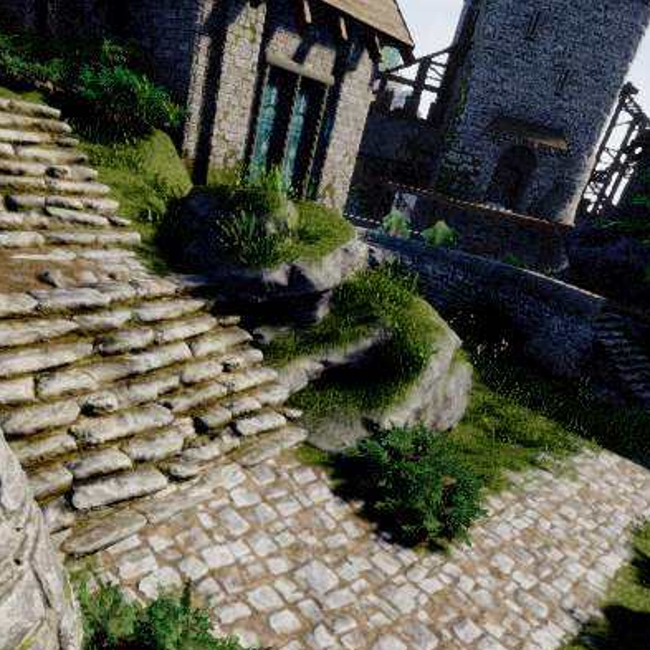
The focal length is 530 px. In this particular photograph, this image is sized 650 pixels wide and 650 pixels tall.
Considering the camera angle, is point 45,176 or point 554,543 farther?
point 45,176

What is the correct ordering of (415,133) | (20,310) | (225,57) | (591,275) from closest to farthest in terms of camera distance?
1. (20,310)
2. (225,57)
3. (591,275)
4. (415,133)

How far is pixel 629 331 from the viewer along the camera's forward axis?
1924 centimetres

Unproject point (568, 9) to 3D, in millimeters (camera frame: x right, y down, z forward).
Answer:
(14816, -19085, 36990)

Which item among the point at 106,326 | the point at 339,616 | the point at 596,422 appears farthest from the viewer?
the point at 596,422

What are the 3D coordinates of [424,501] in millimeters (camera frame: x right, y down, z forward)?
(1361, 2494, 7194)

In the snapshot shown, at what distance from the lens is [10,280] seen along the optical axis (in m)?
6.72

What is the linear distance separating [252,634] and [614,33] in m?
43.1

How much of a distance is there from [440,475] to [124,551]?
4802mm

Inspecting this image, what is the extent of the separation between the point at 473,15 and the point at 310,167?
33986 millimetres

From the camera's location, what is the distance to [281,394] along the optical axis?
8244 millimetres

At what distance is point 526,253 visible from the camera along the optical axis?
41016 millimetres

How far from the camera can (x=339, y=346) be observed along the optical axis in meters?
9.06

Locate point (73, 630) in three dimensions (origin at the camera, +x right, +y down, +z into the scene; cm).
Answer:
(-177, 215, 335)

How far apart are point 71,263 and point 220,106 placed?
6.22 m

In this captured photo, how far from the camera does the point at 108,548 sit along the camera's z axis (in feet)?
16.5

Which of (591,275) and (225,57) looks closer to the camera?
(225,57)

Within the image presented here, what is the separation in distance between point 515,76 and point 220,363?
36.9 metres

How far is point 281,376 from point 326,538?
2933mm

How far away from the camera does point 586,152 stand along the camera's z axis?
130 ft

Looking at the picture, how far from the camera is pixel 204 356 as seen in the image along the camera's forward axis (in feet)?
25.6

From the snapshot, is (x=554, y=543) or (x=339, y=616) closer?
(x=339, y=616)

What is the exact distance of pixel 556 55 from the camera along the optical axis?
37.7 meters
